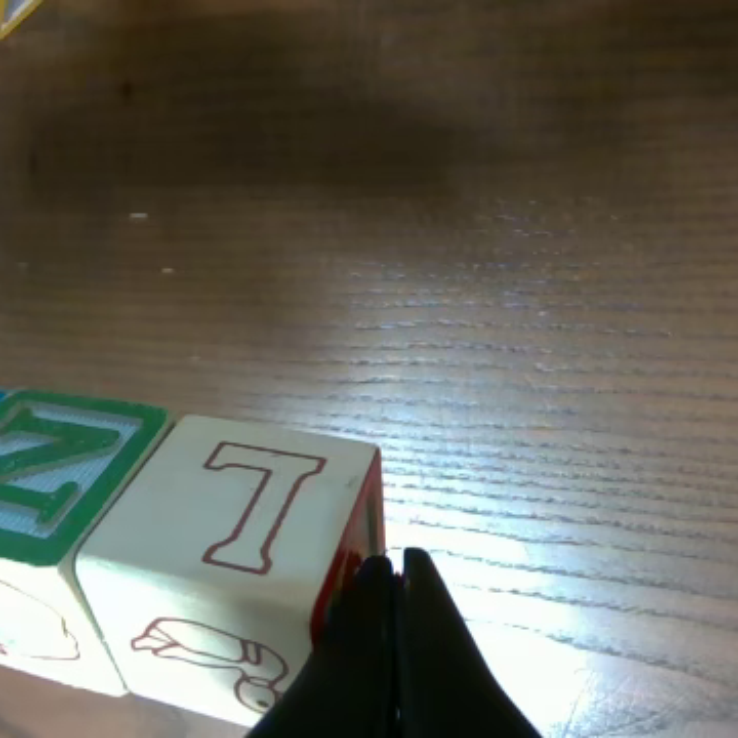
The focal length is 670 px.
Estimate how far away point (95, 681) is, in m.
0.092
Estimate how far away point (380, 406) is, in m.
0.187
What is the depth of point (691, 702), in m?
0.183
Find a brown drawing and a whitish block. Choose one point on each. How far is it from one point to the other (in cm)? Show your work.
Brown drawing: at (187, 642), depth ≈ 8.0 cm
Whitish block: at (228, 544), depth ≈ 7.7 cm
Offset in the image plane ≈ 1.4 cm
Depth offset = 8.0 − 7.7 = 0.3 cm
Distance = √(offset in the image plane² + depth offset²) = √(1.4² + 0.3²) = 1.4 cm
